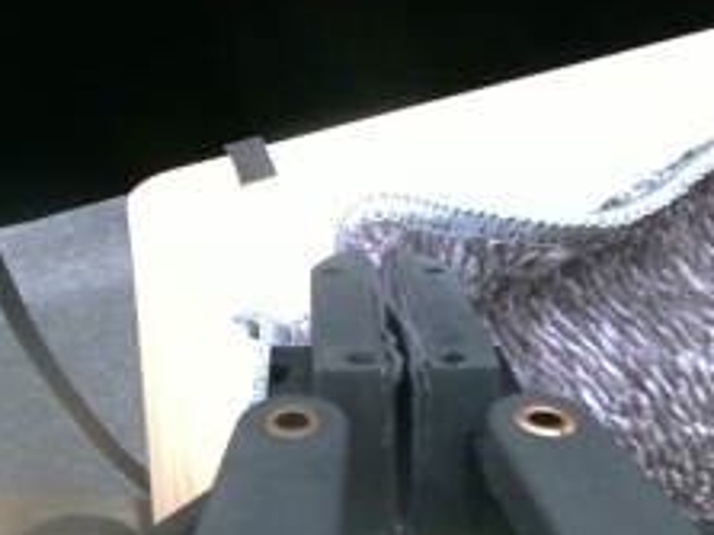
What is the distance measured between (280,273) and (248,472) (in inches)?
10.09

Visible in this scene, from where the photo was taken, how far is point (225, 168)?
1.298 ft

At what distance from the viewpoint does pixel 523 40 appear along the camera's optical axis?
128.5cm

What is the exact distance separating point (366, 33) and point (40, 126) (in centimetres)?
59.6

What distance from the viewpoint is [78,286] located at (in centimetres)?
144.6

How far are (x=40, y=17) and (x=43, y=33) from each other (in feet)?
0.086

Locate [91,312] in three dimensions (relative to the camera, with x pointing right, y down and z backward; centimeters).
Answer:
(-53.7, 9.0, -137.3)

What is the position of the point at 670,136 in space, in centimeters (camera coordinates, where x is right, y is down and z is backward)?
(15.9, -6.7, -36.3)

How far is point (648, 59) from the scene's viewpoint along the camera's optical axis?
0.432m

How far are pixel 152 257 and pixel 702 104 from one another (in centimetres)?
30.1

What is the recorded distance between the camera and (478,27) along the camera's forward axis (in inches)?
49.15

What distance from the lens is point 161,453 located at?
0.807 feet

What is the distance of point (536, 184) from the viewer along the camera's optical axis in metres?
0.346

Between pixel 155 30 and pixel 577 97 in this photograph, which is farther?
pixel 155 30

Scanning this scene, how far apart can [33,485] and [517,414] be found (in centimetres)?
118.0

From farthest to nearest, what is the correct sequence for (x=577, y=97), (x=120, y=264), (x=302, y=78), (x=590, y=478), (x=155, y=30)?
1. (x=120, y=264)
2. (x=302, y=78)
3. (x=155, y=30)
4. (x=577, y=97)
5. (x=590, y=478)

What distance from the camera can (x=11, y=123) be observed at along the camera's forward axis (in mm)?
1181

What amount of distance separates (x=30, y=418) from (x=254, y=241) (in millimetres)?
1030

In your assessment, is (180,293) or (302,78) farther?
(302,78)

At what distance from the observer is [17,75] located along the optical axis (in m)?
1.134

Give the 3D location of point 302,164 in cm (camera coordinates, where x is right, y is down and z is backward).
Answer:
(-3.1, -5.7, -38.8)

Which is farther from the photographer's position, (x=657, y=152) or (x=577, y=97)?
(x=577, y=97)

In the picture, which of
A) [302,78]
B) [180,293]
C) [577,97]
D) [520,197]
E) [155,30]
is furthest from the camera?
[302,78]
